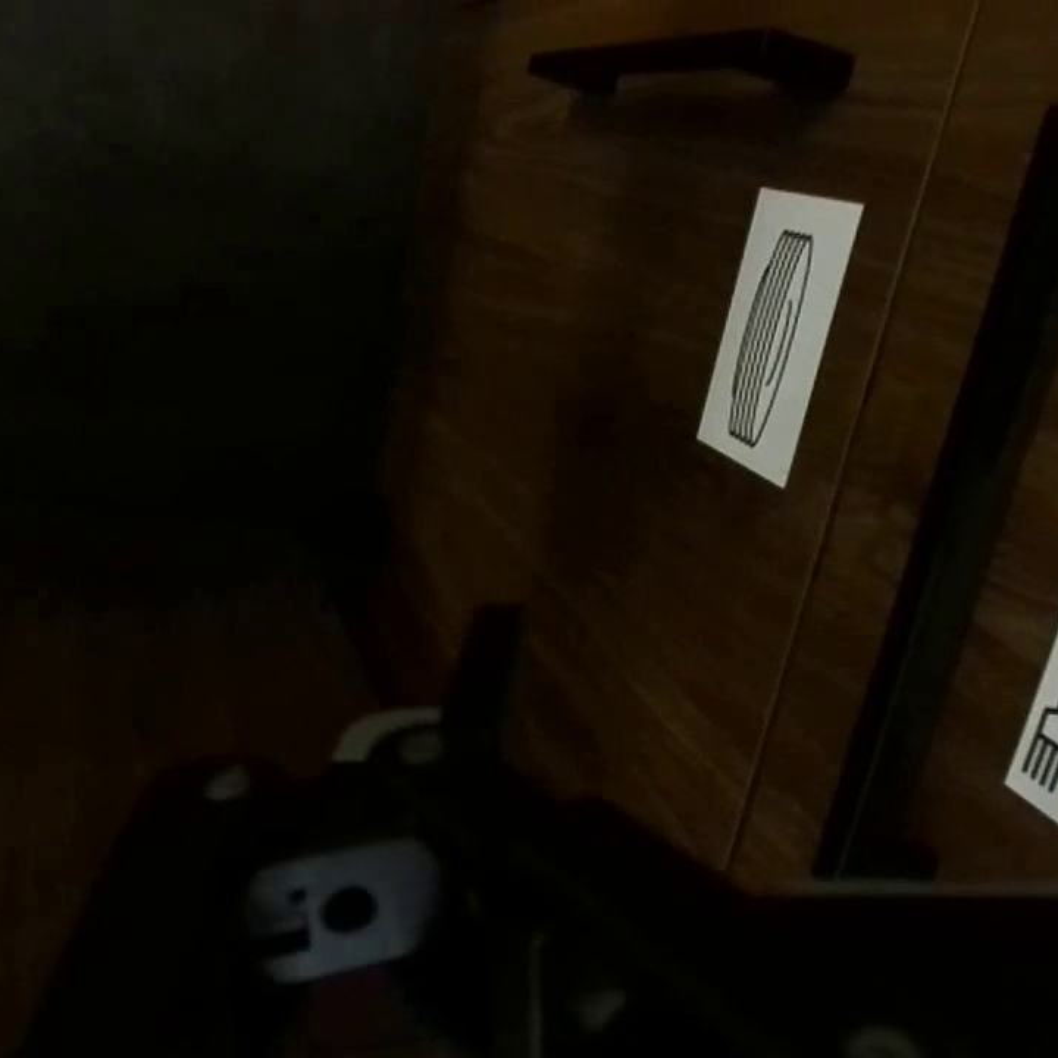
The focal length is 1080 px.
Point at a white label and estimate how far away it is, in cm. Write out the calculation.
Location: (801, 232)
Opposite edges: (738, 461), (812, 196)
Size in pixels = √((812 − 738)² + (461 − 196)²) = 275 px
True size ≈ 9.3 cm
Distance = focal length × true size ÷ size in pixels = 1080 × 9.3 ÷ 275 = 36.5 cm
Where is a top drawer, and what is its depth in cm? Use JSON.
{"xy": [573, 512], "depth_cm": 51.1}
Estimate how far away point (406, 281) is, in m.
0.832
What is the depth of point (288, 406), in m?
0.879
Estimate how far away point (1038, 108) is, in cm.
27.8
